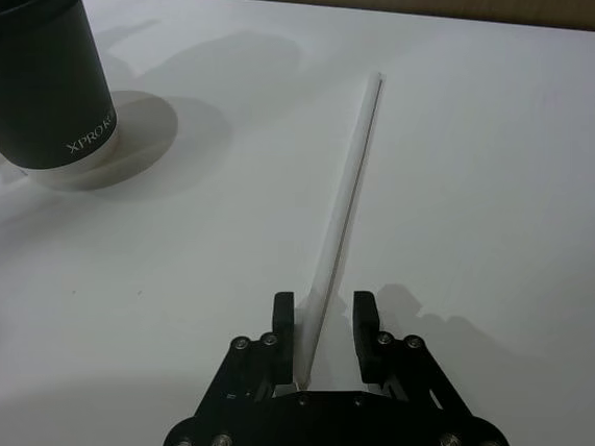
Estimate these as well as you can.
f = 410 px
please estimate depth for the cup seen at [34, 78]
18.0 cm

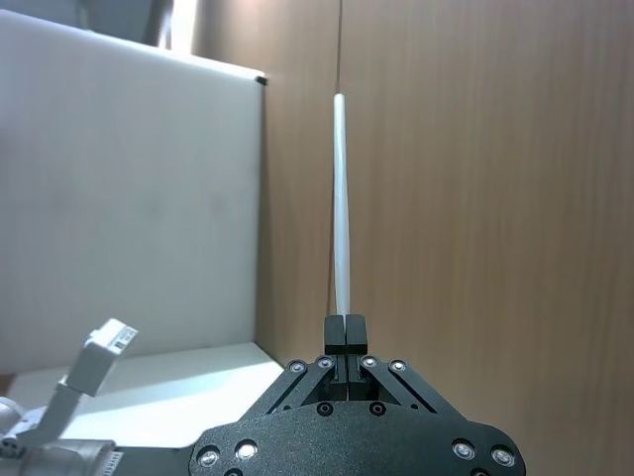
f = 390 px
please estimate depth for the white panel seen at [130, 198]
82.6 cm

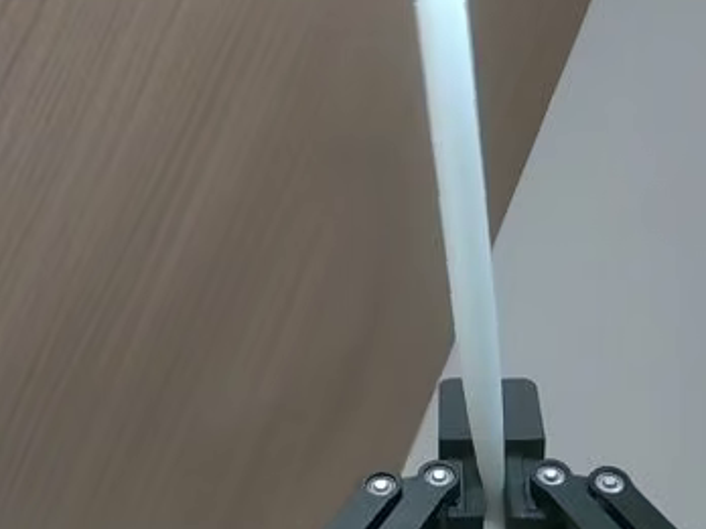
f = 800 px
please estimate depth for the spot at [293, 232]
51.1 cm

